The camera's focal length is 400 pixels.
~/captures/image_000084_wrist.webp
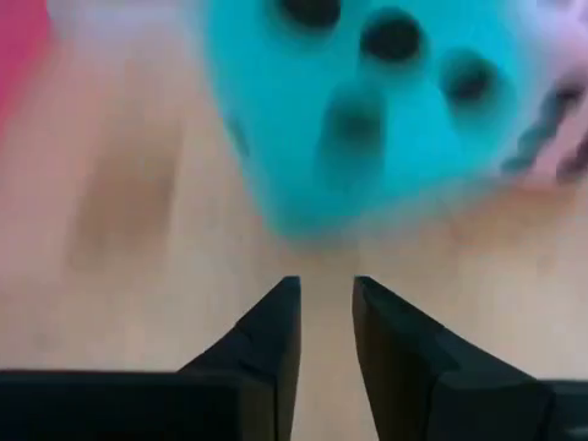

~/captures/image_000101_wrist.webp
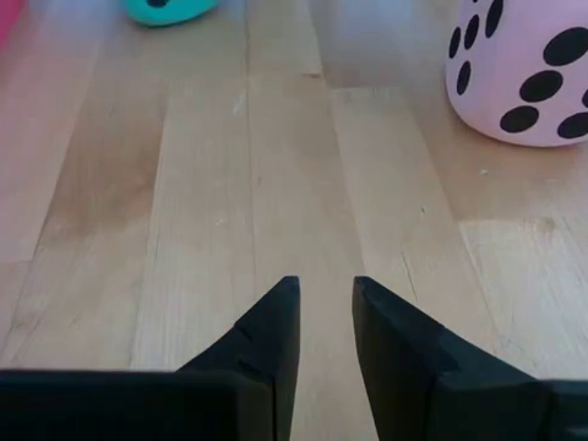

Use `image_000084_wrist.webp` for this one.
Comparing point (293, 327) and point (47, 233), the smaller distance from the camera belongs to point (293, 327).
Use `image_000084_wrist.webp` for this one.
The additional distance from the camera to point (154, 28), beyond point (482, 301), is 11.3 cm.
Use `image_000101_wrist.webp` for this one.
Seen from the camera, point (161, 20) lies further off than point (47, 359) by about 12.2 cm.
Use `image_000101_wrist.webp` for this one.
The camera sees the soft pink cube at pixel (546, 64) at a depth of 17.1 cm.
